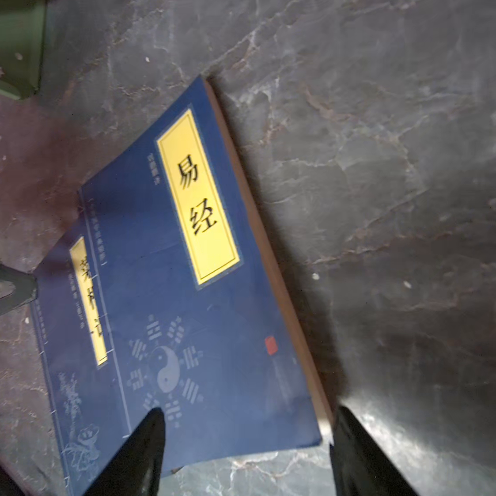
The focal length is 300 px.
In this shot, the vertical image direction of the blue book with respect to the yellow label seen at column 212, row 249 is down.
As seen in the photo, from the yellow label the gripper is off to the right.
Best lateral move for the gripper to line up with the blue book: left.
